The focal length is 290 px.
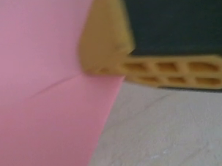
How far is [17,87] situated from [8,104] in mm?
11

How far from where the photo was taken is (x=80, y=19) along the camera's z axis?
0.17m

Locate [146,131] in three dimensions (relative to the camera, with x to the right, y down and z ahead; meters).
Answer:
(0.024, 0.033, 0.197)

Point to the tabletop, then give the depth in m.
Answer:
(195,151), 0.207 m

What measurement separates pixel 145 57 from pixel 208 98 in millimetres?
144

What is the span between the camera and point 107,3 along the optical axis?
0.345 ft

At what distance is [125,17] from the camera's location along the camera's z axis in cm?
10.0

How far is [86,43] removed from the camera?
12.4cm

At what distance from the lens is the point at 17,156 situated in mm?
141

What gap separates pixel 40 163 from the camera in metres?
0.14

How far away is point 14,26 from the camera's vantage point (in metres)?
0.17

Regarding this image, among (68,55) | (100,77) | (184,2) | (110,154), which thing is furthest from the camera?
(110,154)

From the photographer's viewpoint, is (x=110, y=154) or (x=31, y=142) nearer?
(x=31, y=142)

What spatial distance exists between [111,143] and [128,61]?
0.09 meters

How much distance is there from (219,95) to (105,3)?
0.509 ft

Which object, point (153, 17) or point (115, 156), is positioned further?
point (115, 156)

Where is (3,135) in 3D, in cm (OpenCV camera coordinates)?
(-5.7, 2.8, 14.5)

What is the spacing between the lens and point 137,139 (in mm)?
192
